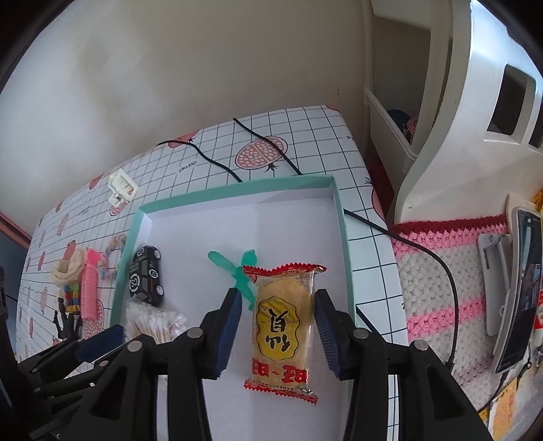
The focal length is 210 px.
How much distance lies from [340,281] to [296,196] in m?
0.091

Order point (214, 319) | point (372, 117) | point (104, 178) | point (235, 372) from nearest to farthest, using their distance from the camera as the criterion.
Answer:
point (214, 319), point (235, 372), point (372, 117), point (104, 178)

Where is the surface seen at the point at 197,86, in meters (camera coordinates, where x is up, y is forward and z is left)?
(0.299, 0.308, 0.153)

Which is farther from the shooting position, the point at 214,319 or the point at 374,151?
the point at 374,151

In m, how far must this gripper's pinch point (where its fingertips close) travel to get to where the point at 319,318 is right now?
0.041

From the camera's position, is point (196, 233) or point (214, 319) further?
point (196, 233)

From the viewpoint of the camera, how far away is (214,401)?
5.33 inches

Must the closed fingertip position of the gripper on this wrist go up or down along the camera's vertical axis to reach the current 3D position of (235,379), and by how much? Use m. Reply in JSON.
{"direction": "down", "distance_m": 0.080}

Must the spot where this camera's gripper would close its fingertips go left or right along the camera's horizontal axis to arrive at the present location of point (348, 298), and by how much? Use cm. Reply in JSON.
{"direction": "right", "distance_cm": 5.1}

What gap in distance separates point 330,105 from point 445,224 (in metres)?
0.259

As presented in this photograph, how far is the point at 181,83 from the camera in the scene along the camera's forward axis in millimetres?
296

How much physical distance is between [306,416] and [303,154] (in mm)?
275

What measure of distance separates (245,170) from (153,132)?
0.332m

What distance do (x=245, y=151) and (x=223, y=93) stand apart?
0.189 metres

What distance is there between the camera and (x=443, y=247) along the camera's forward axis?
0.157 metres

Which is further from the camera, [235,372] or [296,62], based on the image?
[296,62]

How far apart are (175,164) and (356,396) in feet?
1.152

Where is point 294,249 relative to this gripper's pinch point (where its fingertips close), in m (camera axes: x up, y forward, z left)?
(0.027, 0.054, -0.016)

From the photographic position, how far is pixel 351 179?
8.31 inches

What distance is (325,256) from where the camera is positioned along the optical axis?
174 mm

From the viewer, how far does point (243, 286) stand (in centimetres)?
17.1

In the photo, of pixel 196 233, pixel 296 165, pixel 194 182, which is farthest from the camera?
pixel 194 182

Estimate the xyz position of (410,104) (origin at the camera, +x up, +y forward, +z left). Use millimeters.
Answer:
(268, 288, -270)

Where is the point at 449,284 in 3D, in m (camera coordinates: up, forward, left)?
(-0.044, 0.146, -0.168)

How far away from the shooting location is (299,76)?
30.1 centimetres

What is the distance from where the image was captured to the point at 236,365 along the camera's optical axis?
14.8 cm

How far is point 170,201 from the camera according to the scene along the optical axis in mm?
214
